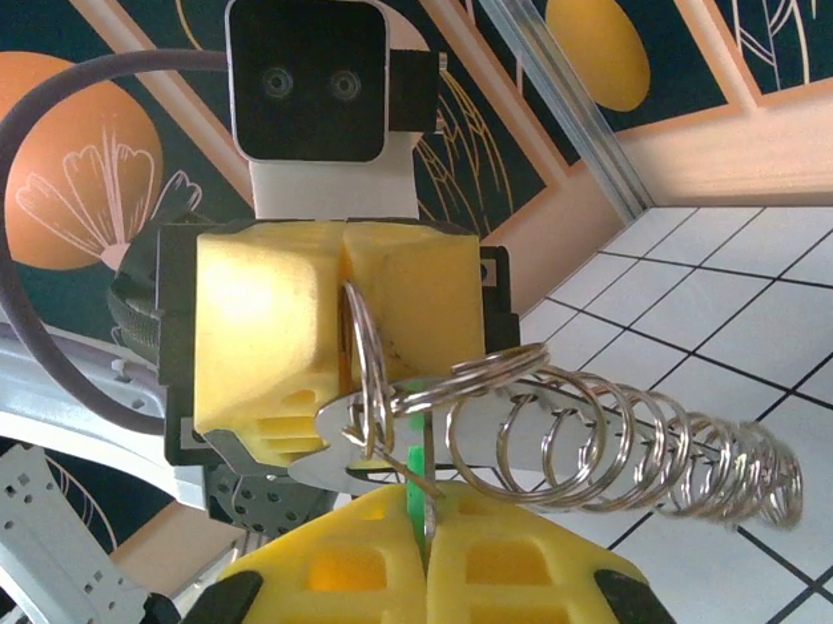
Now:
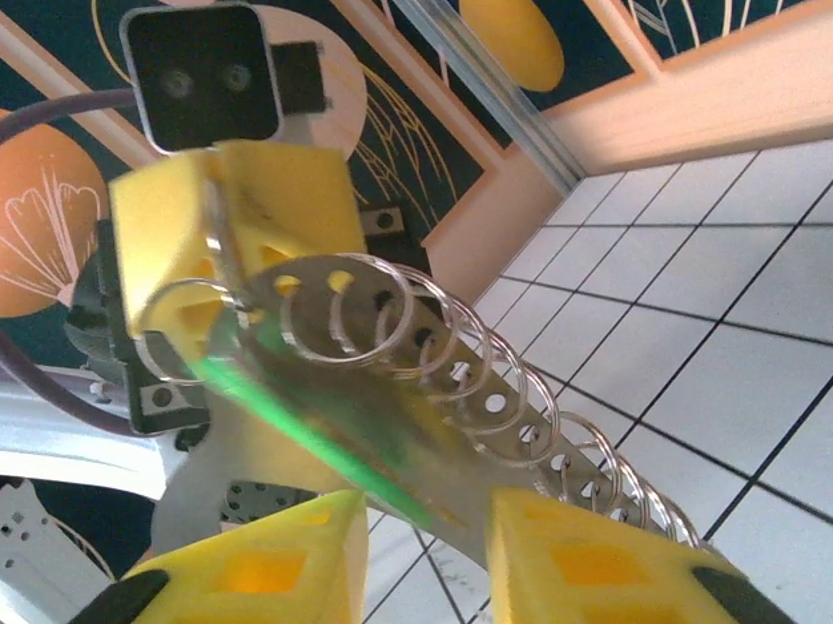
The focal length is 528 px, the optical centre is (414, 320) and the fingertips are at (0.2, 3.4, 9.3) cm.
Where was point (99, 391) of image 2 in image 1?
[120, 369]
